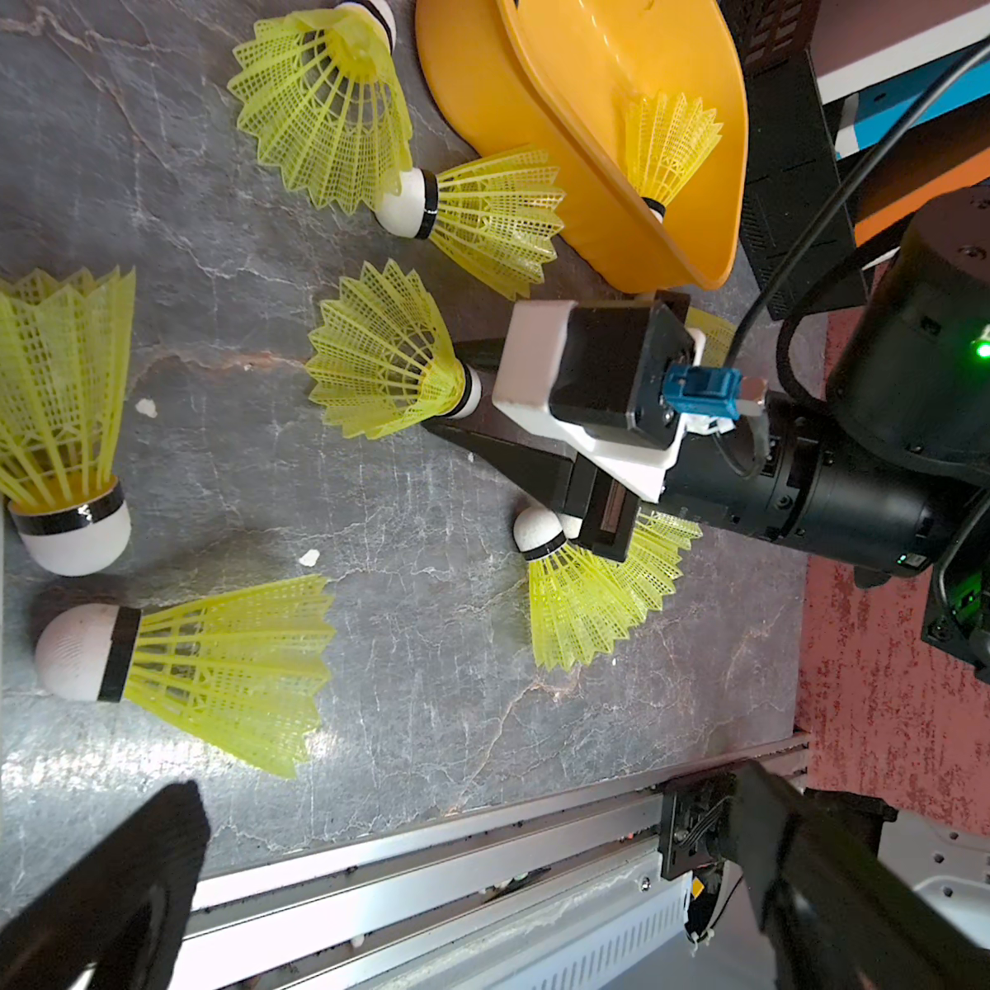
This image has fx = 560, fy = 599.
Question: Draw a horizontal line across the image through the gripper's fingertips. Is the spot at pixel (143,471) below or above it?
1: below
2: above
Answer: 2

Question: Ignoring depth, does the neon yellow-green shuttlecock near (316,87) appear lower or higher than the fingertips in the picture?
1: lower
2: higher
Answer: 2

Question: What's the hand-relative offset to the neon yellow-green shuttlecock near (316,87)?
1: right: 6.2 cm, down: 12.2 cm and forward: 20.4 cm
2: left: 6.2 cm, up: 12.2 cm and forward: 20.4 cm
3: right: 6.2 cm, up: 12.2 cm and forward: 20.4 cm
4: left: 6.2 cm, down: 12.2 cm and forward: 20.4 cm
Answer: 2

